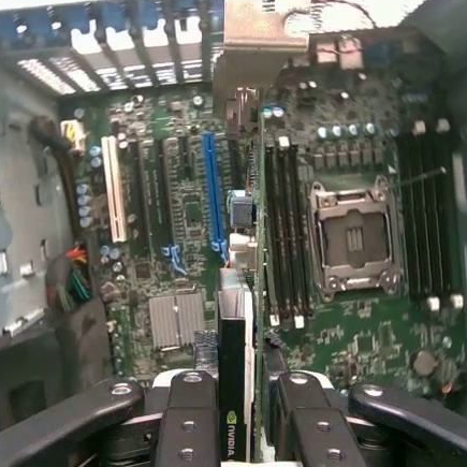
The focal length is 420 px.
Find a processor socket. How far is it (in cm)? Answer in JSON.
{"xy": [353, 233], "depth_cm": 36.0}
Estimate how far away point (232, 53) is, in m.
0.118
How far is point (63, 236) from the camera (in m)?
0.335
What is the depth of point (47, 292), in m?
0.290
